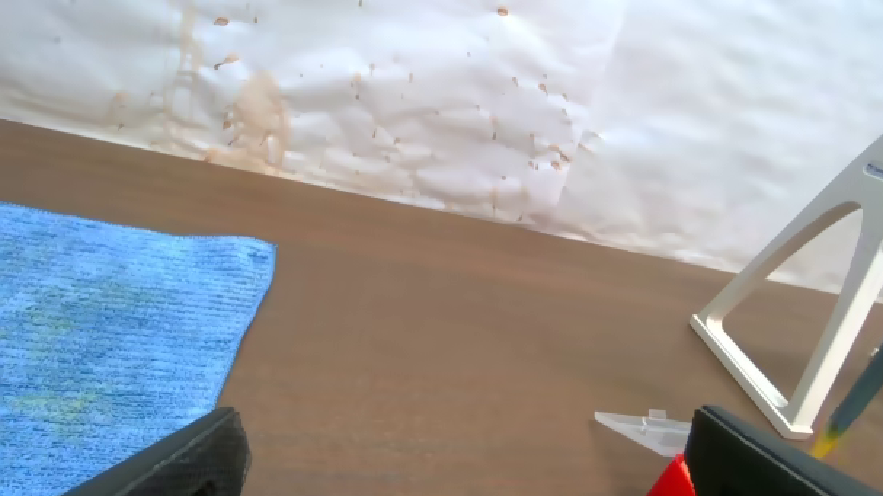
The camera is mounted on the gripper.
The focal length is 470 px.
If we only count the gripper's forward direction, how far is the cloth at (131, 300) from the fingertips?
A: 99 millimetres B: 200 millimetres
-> B
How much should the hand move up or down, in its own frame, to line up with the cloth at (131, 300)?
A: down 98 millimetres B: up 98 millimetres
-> A
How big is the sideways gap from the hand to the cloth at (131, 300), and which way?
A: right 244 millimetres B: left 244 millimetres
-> B
